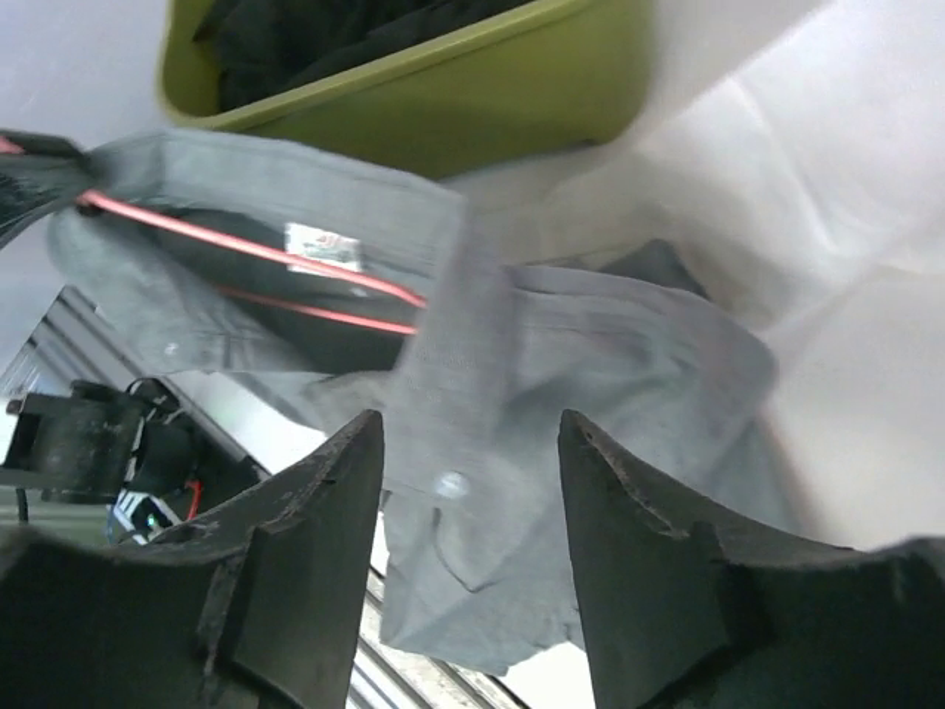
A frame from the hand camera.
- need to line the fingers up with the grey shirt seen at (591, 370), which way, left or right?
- Right.
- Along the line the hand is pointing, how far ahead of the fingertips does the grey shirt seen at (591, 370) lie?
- 61 mm.
